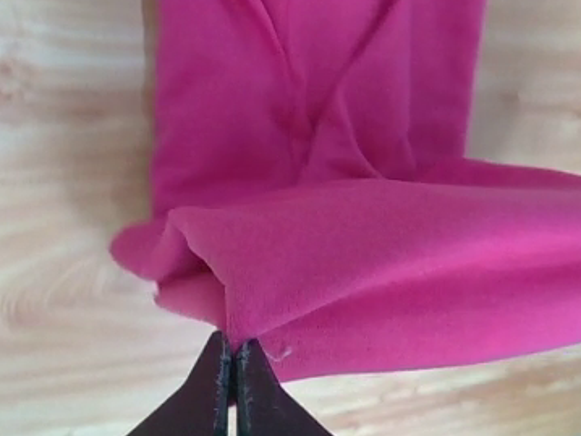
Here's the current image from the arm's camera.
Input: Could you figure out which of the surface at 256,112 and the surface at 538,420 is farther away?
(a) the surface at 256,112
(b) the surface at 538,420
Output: b
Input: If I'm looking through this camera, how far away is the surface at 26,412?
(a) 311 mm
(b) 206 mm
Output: a
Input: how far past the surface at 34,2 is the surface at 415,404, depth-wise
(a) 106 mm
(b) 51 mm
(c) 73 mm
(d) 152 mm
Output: d
